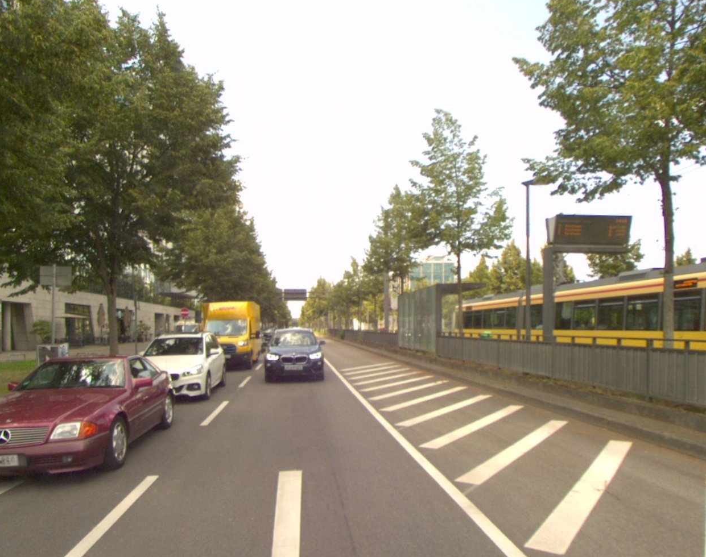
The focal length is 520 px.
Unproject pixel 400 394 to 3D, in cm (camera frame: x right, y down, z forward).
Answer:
(114, 290, 1269)

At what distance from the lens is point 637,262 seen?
27.7 metres

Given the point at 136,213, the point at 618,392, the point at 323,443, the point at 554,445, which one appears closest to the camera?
the point at 554,445

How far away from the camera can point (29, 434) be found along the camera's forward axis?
4.96m

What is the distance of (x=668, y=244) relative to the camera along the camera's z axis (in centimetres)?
813

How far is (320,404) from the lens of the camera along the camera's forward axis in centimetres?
1143

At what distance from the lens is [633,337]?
732 inches

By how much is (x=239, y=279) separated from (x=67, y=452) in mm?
30447

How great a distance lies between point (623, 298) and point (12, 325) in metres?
38.2

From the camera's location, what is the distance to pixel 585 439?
24.3 ft

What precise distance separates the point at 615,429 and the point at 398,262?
62.8 feet

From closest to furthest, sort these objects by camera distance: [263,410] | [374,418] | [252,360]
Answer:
[374,418], [263,410], [252,360]

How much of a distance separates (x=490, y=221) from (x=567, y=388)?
7741mm

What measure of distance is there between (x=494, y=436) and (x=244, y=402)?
6.30 metres

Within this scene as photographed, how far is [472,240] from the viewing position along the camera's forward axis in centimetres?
1760

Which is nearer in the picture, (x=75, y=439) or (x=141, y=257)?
(x=75, y=439)

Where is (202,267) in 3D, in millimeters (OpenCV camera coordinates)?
(-10938, -679, 37020)

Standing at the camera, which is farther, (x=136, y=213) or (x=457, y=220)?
(x=457, y=220)

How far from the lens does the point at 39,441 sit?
4937 mm

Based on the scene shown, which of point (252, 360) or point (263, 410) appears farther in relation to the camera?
point (252, 360)

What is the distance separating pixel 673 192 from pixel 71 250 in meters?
16.1

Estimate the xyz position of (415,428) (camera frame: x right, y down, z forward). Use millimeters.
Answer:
(1003, 2482, 8381)

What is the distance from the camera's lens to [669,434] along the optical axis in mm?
7062
